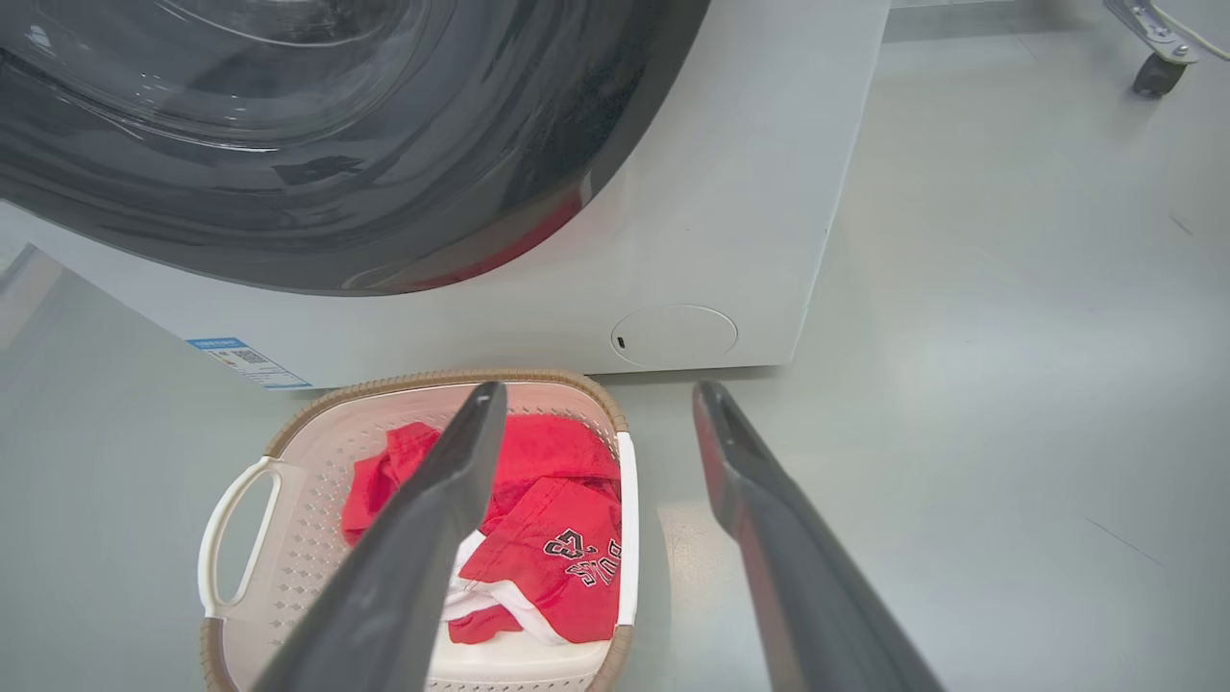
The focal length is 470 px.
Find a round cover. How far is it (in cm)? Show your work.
Position in the image: (675, 333)
Edge pixels: (611, 337), (737, 337)
Span in pixels = 737 - 611 = 126 px
Physical span ≈ 11.7 cm
Distance = focal length × physical span / span in pixels = 470 × 11.7 / 126 = 43.6 cm
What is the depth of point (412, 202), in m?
0.28
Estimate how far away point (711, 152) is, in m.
0.28
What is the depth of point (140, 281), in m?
0.39
